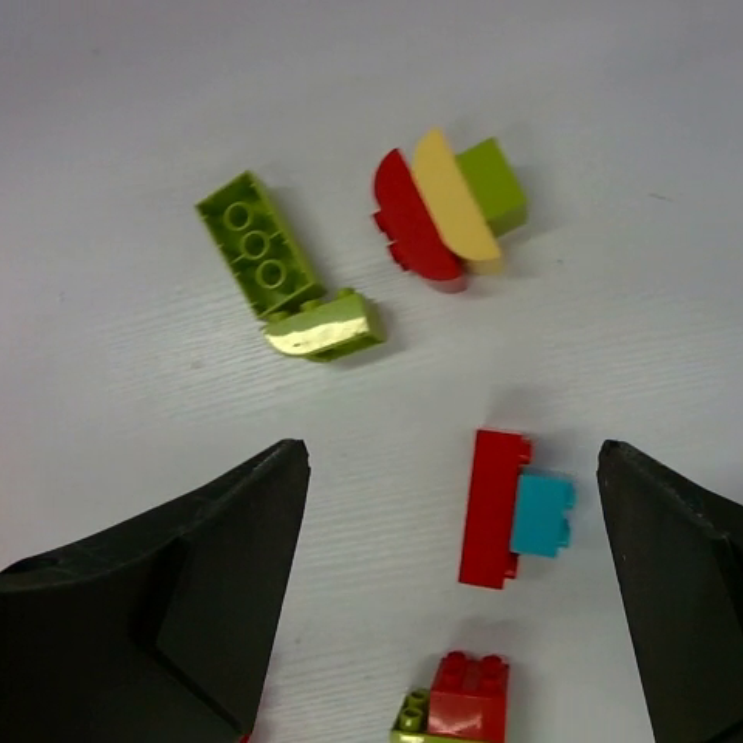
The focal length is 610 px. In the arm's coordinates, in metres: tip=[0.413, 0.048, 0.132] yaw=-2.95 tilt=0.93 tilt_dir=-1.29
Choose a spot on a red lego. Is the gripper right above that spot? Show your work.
Red lego: pixel (502, 455)
Going straight down, the gripper lands at: (486, 436)
Gap right in the image ≈ 0.006 m
Gap up in the image ≈ -0.007 m
Image right, in the arm's axes = (cos(yaw), sin(yaw)) = (cos(-2.95), sin(-2.95)) = (-0.982, -0.190)
Image up, in the arm's axes = (-sin(yaw), cos(yaw)) = (0.190, -0.982)
Move = gap right × image right + gap up × image up = 0.006 × (-0.982, -0.190) + (-0.007) × (0.190, -0.982) = (-0.007, 0.006) m
Goal = tip + move = (0.413, 0.048) + (-0.007, 0.006) = (0.406, 0.054) m
Length of the move = √((-0.007)² + 0.006²) = 0.009 m
Lined up (within 0.02 m)? 0.009 < 0.02, so yes
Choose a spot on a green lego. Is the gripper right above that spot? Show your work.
Green lego: pixel (342, 325)
Going straight down, the gripper lands at: (486, 436)
Gap right in the image ≈ -0.060 m
Gap up in the image ≈ 0.047 m
Image right, in the arm's axes = (cos(yaw), sin(yaw)) = (cos(-2.95), sin(-2.95)) = (-0.982, -0.190)
Image up, in the arm's axes = (-sin(yaw), cos(yaw)) = (0.190, -0.982)
Move = gap right × image right + gap up × image up = -0.060 × (-0.982, -0.190) + 0.047 × (0.190, -0.982) = (0.068, -0.035) m
Goal = tip + move = (0.413, 0.048) + (0.068, -0.035) = (0.481, 0.013) m
Length of the move = √(0.068² + (-0.035)²) = 0.076 m
Lined up (within 0.02 m)? 0.076 ≥ 0.02, so no
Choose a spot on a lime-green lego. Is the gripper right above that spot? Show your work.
Lime-green lego: pixel (491, 178)
Going straight down, the gripper lands at: (486, 436)
Gap right in the image ≈ 0.003 m
Gap up in the image ≈ 0.106 m
Image right, in the arm's axes = (cos(yaw), sin(yaw)) = (cos(-2.95), sin(-2.95)) = (-0.982, -0.190)
Image up, in the arm's axes = (-sin(yaw), cos(yaw)) = (0.190, -0.982)
Move = gap right × image right + gap up × image up = 0.003 × (-0.982, -0.190) + 0.106 × (0.190, -0.982) = (0.017, -0.105) m
Goal = tip + move = (0.413, 0.048) + (0.017, -0.105) = (0.430, -0.057) m
Length of the move = √(0.017² + (-0.105)²) = 0.106 m
Lined up (within 0.02 m)? 0.106 ≥ 0.02, so no
